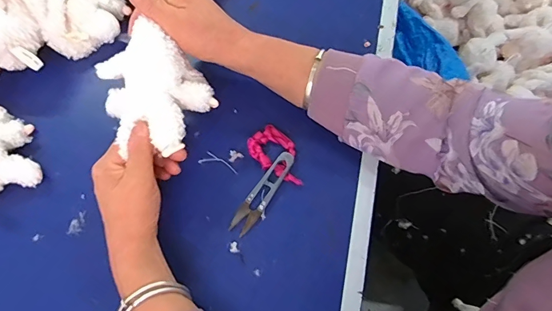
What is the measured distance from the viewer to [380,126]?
1.283ft

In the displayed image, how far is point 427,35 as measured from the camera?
2.396 ft

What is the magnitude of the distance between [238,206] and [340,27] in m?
0.26

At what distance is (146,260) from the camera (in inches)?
14.32

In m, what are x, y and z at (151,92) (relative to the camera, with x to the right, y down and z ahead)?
(-0.123, -0.062, 0.386)

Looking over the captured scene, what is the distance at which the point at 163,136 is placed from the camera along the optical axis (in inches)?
14.63

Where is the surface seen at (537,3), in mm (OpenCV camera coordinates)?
(623, -361, 931)

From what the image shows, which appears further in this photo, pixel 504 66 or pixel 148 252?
pixel 504 66

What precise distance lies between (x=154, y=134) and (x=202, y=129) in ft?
0.29

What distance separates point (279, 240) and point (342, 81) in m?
0.18

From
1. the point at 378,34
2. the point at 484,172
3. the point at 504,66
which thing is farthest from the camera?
the point at 504,66

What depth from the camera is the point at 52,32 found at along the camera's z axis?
0.47 meters

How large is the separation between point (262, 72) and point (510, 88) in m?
0.72

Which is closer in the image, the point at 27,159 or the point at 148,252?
the point at 148,252

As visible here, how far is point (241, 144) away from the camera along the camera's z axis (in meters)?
0.45

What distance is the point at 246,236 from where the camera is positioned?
0.42 metres

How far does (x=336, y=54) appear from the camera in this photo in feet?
1.34

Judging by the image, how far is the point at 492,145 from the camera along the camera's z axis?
32.9 centimetres

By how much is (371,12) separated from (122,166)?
0.35 metres

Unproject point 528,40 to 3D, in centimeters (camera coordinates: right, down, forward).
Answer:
(56.6, -25.6, 87.5)

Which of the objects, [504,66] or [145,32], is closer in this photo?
[145,32]

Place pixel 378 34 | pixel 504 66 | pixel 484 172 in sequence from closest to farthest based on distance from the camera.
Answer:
pixel 484 172
pixel 378 34
pixel 504 66

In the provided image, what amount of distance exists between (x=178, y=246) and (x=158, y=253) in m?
0.03
